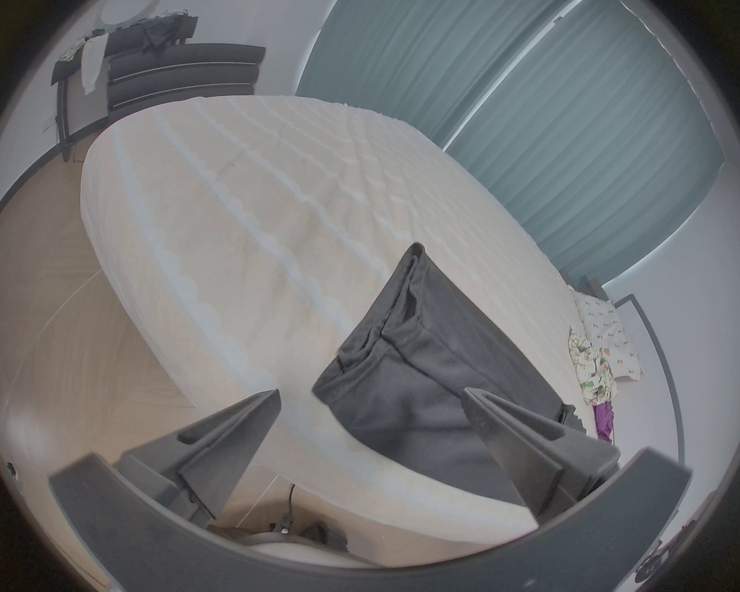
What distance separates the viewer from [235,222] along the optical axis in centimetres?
15.2

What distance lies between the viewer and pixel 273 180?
201mm

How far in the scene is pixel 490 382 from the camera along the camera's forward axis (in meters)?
0.18

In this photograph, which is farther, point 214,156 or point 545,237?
point 545,237

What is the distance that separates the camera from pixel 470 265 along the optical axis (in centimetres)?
32.7

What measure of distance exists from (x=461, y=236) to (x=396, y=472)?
1.295ft

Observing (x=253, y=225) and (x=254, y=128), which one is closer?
(x=253, y=225)

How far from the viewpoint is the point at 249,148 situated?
21.1 centimetres

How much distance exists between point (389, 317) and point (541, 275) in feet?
2.79

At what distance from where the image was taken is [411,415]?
0.451 ft

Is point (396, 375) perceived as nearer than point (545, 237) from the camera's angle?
Yes

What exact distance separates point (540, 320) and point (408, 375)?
0.47 metres

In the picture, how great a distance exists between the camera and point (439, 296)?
214 millimetres

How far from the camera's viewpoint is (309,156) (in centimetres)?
26.5

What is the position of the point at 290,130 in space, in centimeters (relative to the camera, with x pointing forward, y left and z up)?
(28.9, 14.8, 30.7)

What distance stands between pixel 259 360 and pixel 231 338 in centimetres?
2.4

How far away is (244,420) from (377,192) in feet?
1.05

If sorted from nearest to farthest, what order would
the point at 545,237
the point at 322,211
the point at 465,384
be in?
1. the point at 465,384
2. the point at 322,211
3. the point at 545,237

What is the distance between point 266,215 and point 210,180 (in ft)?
0.27

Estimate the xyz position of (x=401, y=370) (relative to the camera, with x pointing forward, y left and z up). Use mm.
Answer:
(153, -25, -59)

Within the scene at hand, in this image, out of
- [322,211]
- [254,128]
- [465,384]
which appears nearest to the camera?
[465,384]

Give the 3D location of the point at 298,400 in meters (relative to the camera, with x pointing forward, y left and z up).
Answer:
(0.116, 0.046, -0.067)

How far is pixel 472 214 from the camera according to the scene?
50.7 cm
